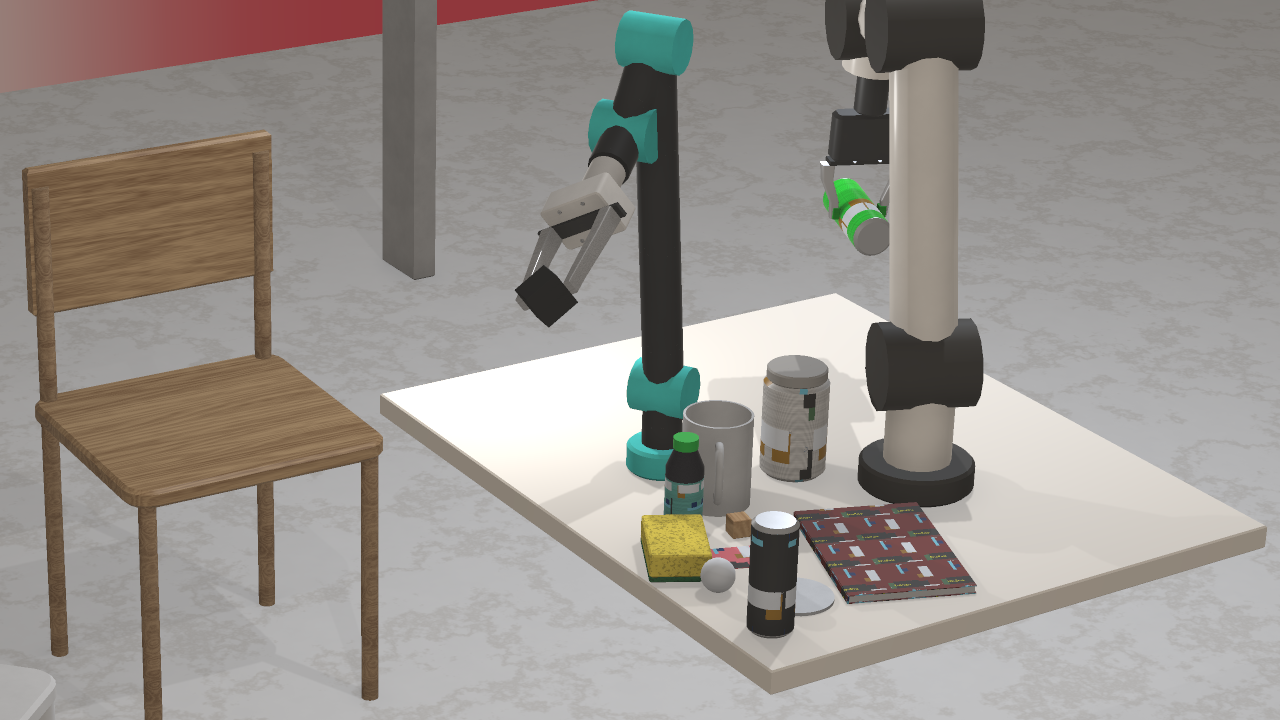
<question>does the camera sit more than 6 metres from the can located at [860, 218]
(yes/no)</question>
<answer>no</answer>
<question>does the camera sit more than 2 metres from the sponge located at [674, 547]
(yes/no)</question>
<answer>yes</answer>
<question>does the camera sit more than 8 metres from the book located at [884, 553]
(yes/no)</question>
<answer>no</answer>
<question>does the camera sit more than 3 metres from the jar located at [794, 418]
(yes/no)</question>
<answer>yes</answer>
<question>does the camera sit more than 10 metres from pixel [684, 646]
(yes/no)</question>
<answer>no</answer>
<question>does the camera sit more than 6 metres from pixel [827, 34]
(yes/no)</question>
<answer>no</answer>
<question>distance from camera to pixel [880, 259]? A rough figure will do.</question>
<answer>7.1 metres</answer>
